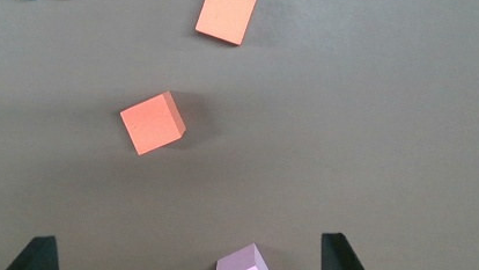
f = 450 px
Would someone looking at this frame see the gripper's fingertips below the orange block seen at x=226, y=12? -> Yes.
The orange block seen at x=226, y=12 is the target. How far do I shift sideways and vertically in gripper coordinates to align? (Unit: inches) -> Shift 0.9 in right and 3.7 in up.
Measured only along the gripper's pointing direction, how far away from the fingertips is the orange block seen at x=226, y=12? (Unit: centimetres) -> 39.4 cm or so.
